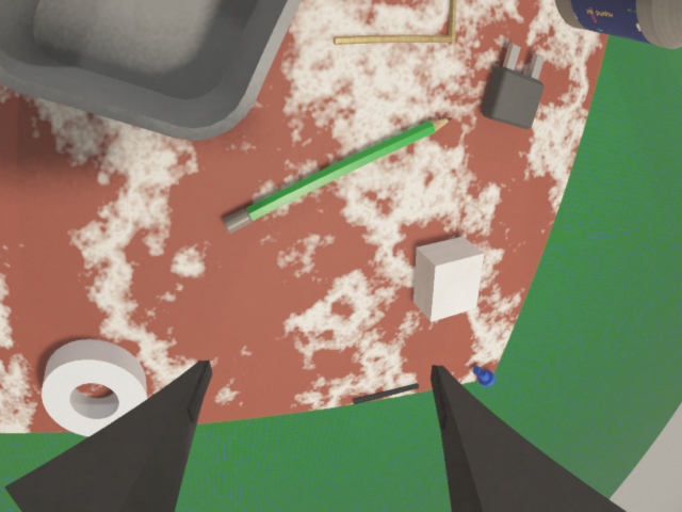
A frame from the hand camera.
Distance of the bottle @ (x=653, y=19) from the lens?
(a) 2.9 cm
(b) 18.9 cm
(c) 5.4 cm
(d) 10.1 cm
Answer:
(b)
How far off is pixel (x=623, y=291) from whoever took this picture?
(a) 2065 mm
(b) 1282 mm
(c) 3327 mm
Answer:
(a)
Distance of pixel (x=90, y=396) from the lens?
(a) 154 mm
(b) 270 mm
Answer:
(b)
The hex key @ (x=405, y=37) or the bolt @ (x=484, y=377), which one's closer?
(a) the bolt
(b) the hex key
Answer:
(b)
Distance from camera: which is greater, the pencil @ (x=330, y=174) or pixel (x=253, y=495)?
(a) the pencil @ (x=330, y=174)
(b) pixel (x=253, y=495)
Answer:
(b)
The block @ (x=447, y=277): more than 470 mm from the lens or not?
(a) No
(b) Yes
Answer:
(a)
